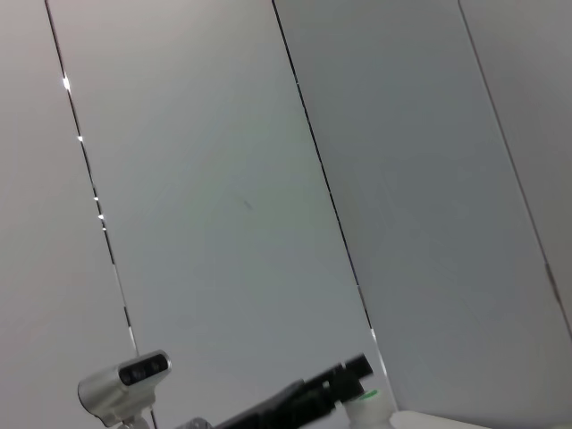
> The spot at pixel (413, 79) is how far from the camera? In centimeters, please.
82.0 cm.
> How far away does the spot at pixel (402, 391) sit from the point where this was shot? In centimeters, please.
96.2 cm.
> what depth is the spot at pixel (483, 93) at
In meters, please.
0.713 m.
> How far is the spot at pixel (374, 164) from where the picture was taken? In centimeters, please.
93.6 cm.
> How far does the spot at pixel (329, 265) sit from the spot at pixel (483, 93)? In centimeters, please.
44.3 cm.
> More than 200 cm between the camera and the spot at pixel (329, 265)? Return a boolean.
False
